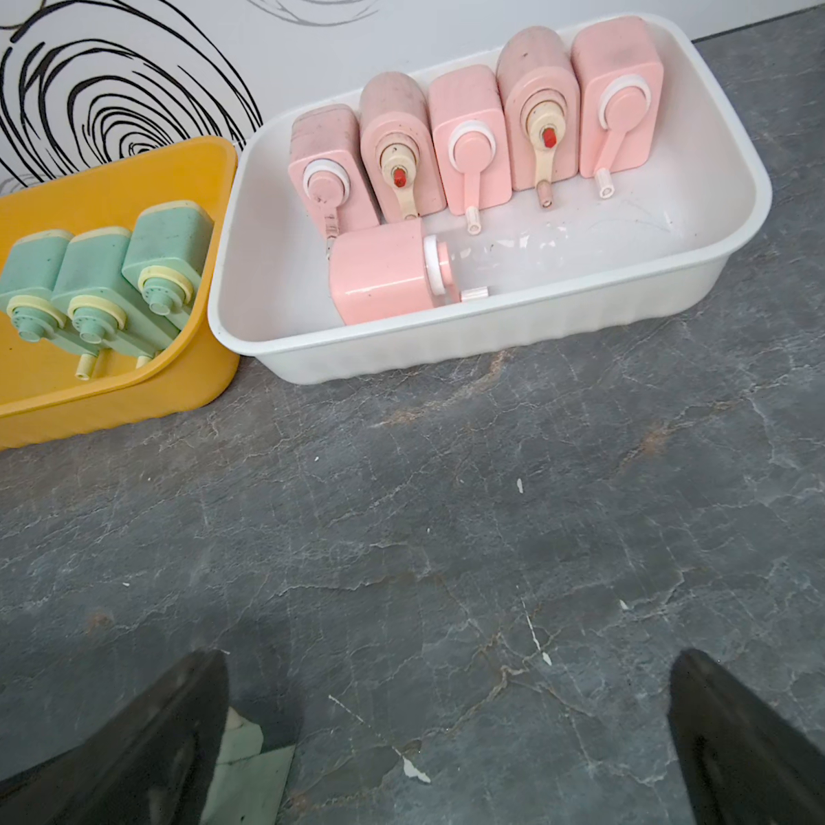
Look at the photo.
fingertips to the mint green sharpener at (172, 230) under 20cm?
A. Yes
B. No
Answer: B
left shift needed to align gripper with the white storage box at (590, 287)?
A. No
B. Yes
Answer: A
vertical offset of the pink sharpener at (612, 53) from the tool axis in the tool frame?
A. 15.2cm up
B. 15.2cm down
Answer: A
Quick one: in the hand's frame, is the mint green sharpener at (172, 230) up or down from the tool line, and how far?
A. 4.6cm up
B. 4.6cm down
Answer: A
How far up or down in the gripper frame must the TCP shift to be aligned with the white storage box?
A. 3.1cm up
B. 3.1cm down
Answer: A
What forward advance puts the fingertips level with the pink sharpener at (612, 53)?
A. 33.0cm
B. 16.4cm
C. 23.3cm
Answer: A
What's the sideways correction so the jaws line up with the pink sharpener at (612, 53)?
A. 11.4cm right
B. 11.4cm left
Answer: A
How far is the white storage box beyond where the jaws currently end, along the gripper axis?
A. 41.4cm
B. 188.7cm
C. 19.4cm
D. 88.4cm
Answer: C
